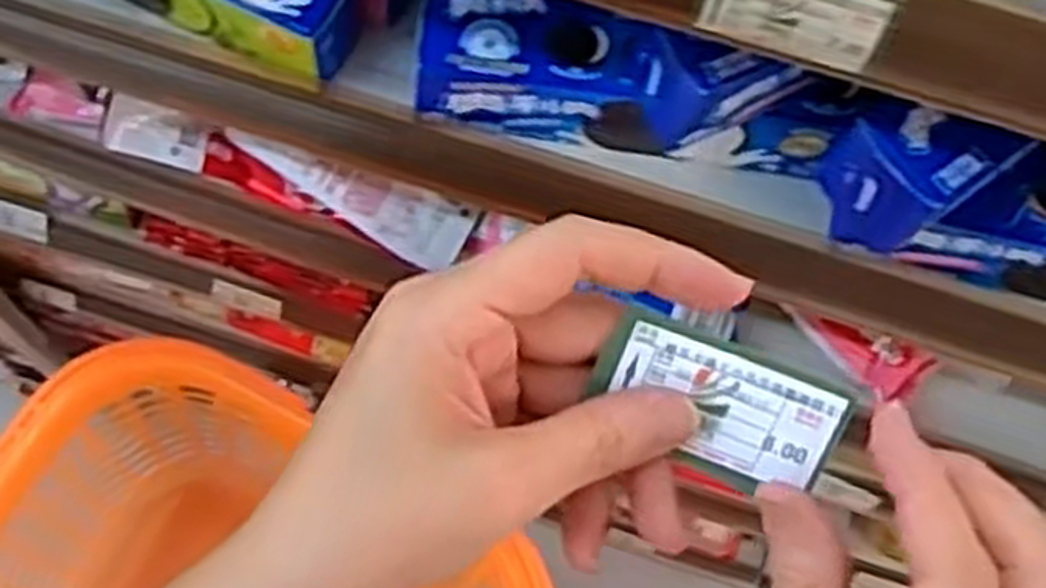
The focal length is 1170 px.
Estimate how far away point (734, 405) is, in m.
0.310
